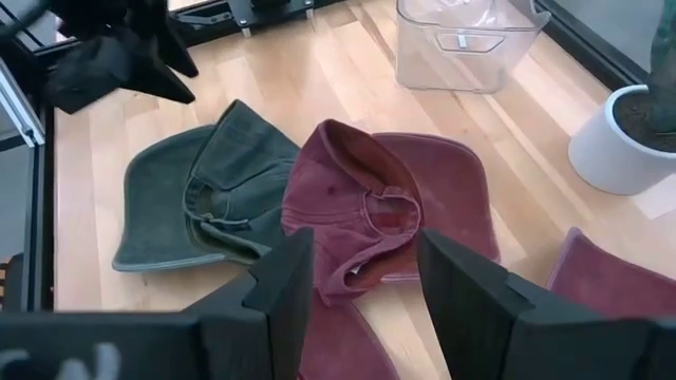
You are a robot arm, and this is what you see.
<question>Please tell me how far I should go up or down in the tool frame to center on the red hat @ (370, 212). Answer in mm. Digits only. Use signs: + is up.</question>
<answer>-100</answer>
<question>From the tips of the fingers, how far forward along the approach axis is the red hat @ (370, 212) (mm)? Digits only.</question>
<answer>246</answer>
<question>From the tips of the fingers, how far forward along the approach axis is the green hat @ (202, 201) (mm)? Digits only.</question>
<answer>257</answer>
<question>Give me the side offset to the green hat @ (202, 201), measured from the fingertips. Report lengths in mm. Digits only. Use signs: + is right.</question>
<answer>-163</answer>
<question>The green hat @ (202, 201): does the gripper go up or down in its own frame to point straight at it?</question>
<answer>down</answer>
